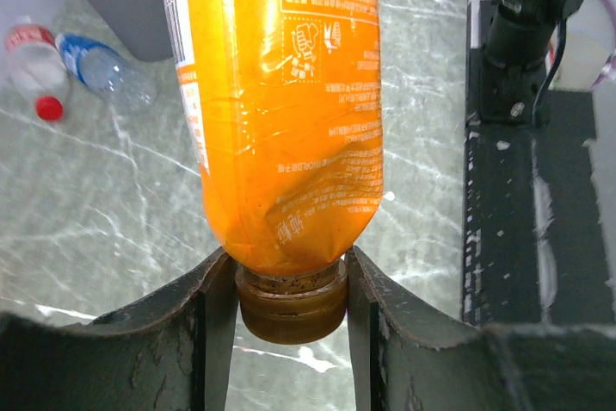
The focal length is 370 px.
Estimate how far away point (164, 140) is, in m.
0.48
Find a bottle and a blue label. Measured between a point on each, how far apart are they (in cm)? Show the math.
Bottle: at (102, 70), depth ≈ 49.7 cm
Blue label: at (74, 45), depth ≈ 50.4 cm
Difference in the image plane ≈ 5.7 cm
Depth difference = 50.4 − 49.7 = 0.7 cm
Distance = √(difference in the image plane² + depth difference²) = √(5.7² + 0.7²) = 5.7 cm
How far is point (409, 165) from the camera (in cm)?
39.9
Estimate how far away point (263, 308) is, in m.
0.12
